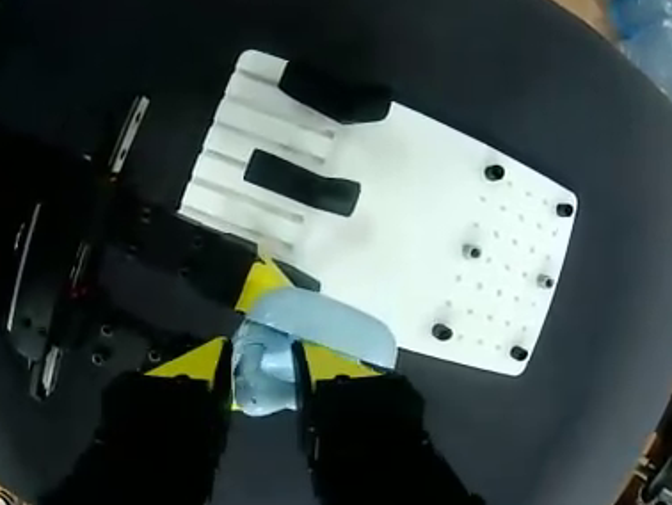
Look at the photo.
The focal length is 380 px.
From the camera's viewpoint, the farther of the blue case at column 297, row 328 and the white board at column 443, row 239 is the white board.
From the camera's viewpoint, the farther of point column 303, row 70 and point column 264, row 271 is point column 303, row 70.
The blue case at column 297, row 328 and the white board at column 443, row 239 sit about 17.6 cm from each other.
